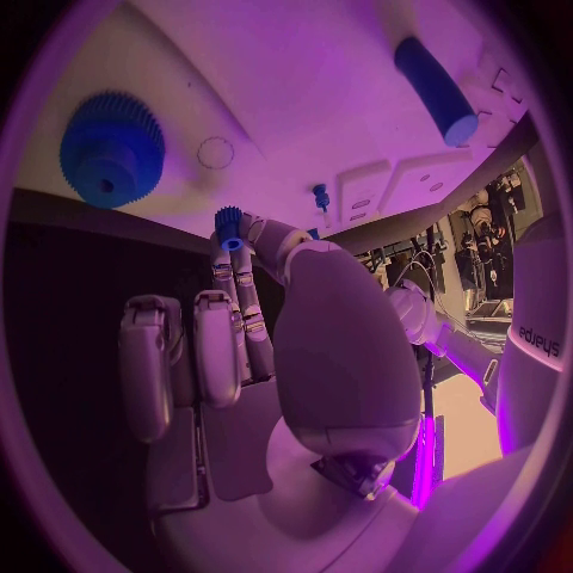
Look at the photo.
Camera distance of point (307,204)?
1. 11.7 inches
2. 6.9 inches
2. 6.9 inches
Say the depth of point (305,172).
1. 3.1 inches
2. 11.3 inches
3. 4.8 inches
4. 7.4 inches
3. 4.8 inches
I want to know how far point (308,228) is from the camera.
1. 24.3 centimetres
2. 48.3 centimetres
1. 24.3 centimetres
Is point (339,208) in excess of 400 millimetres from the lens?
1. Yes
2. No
2. No
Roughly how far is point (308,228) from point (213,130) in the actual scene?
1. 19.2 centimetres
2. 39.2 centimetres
1. 19.2 centimetres
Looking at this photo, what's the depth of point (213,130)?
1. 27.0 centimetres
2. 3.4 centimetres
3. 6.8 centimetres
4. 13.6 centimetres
3. 6.8 centimetres
